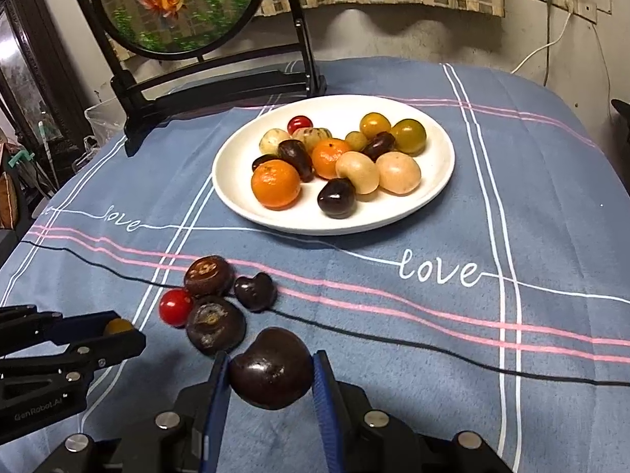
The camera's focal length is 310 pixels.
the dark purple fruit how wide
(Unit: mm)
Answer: 31
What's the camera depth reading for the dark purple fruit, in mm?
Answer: 109
